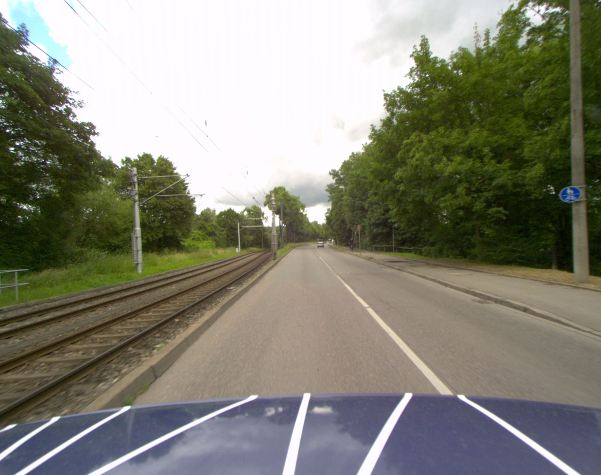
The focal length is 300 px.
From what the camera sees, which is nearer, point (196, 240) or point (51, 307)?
point (51, 307)

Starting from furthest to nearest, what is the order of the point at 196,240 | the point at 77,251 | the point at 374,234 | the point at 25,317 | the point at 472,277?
the point at 196,240 → the point at 374,234 → the point at 77,251 → the point at 472,277 → the point at 25,317

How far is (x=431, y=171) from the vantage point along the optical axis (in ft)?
46.6

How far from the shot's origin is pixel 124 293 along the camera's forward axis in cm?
1372

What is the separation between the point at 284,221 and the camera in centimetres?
7575

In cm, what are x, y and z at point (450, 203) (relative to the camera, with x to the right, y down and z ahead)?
(649, -145, 1275)

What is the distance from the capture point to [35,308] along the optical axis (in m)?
10.4

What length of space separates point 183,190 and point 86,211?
15567 millimetres

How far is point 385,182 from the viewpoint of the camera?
19246mm

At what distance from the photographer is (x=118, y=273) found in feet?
62.5

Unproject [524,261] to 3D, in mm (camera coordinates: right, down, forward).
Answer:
(9776, 1054, 12769)

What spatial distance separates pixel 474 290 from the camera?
9.19 metres

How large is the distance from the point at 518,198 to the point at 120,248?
3114cm

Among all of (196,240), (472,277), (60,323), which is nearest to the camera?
(60,323)

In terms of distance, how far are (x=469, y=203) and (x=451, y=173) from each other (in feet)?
4.78

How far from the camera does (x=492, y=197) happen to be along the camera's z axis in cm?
1312

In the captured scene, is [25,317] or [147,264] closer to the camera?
[25,317]

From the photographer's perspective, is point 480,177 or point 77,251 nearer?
point 480,177

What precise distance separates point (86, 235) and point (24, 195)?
1203cm

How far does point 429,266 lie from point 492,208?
204 inches

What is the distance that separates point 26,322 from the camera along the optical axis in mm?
8762

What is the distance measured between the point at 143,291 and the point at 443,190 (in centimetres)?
1537

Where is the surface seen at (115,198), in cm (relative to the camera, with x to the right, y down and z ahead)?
(-1636, -348, 2729)
